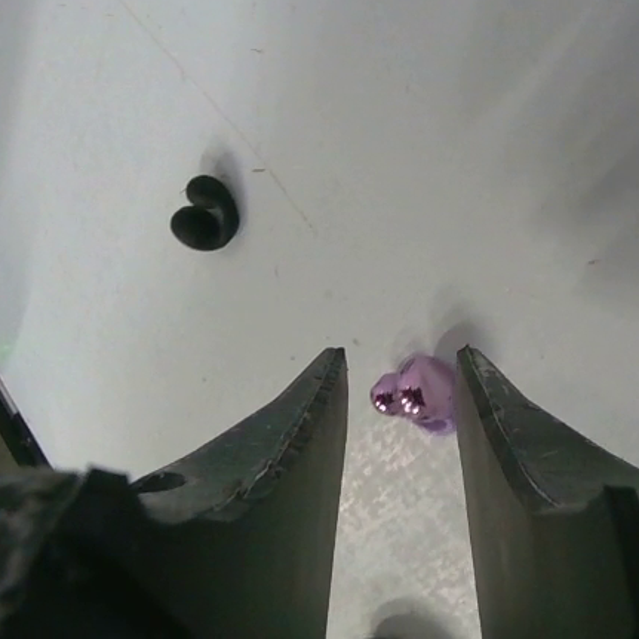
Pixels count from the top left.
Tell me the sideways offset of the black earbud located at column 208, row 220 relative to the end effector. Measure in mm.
68 mm left

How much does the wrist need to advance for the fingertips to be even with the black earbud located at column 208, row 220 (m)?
0.077 m

